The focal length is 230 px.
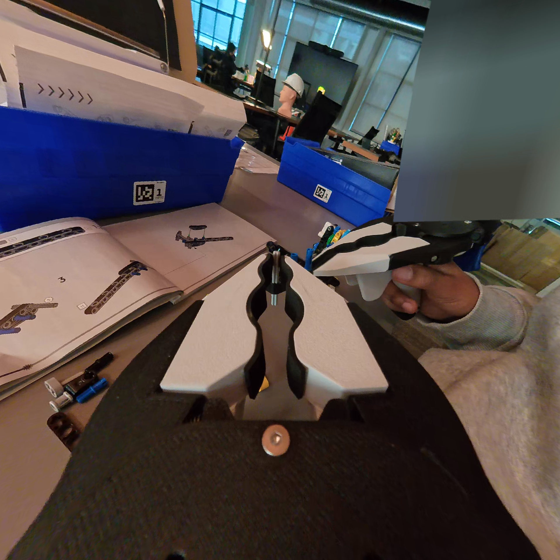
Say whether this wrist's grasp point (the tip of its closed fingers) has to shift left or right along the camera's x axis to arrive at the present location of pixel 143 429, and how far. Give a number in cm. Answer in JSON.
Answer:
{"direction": "left", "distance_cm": 3.2}

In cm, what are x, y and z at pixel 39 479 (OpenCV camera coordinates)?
(-11.3, 9.4, 11.1)

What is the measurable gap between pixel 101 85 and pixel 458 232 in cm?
32.0

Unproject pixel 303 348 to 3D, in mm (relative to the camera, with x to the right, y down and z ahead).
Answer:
(8, 22, 76)

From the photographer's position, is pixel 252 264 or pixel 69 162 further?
pixel 69 162

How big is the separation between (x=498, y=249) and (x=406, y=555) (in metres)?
4.95

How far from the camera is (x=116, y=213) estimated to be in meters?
0.27

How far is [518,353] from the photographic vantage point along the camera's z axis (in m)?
0.22

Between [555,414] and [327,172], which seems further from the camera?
[327,172]

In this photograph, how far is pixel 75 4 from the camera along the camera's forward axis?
281 millimetres

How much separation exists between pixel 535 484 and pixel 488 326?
0.607 feet

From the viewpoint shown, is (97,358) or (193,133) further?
(193,133)

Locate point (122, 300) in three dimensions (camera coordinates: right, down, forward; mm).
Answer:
(-118, 15, 176)

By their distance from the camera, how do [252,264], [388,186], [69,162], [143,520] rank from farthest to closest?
[388,186] → [69,162] → [252,264] → [143,520]

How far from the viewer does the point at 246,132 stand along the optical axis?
3.61 metres

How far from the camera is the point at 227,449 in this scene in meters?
0.05

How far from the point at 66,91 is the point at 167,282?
16.2 cm

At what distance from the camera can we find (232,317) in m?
0.09

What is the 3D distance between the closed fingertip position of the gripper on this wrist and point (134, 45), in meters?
0.42

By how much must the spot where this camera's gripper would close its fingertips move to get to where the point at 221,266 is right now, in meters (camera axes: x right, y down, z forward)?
(-0.067, -0.001, 0.117)

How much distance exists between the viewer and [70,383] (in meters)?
0.14

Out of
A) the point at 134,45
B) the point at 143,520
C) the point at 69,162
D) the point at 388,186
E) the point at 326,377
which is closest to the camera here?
the point at 143,520

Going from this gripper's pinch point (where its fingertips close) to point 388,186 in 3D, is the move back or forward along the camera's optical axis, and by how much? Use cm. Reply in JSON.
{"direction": "forward", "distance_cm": 37.6}

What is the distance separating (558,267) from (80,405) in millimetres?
4906

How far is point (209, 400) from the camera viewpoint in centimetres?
6.3

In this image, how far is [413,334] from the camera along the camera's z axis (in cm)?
31.3

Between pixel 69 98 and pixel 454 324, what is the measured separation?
425 millimetres
